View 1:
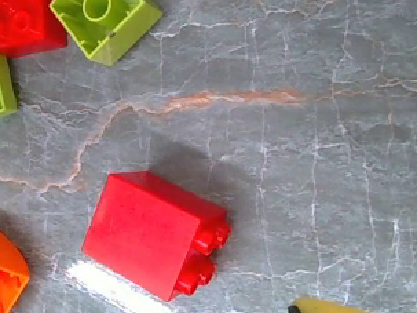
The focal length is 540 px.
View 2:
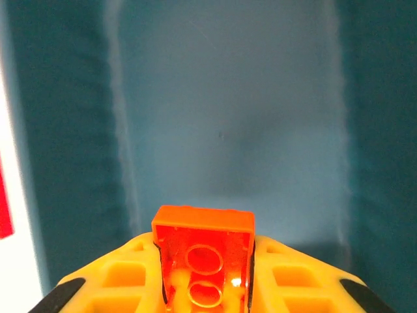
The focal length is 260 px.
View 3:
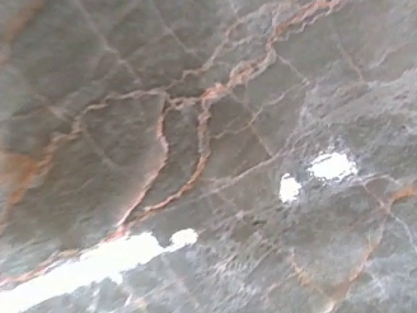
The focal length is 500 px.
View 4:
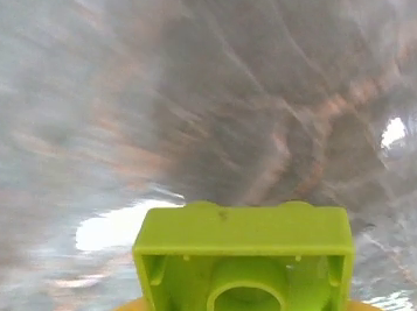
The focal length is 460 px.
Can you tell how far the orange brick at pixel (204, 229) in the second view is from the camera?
7.7 cm.
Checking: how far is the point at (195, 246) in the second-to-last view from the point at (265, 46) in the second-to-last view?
4.6 cm.
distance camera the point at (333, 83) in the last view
9.1 cm.
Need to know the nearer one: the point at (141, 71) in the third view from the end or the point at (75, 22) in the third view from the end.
The point at (75, 22) in the third view from the end.
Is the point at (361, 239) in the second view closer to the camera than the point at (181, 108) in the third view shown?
No.
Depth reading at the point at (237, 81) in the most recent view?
9.4 cm.
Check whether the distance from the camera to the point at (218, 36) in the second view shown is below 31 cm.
Yes.
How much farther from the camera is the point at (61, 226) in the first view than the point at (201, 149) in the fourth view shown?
13.3 cm.
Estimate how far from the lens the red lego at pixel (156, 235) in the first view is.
18.7 cm.
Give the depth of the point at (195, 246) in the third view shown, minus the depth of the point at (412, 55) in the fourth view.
2.7 cm.
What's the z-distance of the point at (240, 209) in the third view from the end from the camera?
15.7 cm.
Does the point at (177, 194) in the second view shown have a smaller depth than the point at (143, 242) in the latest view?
No.
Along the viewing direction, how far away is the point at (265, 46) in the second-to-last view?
10.2 cm.
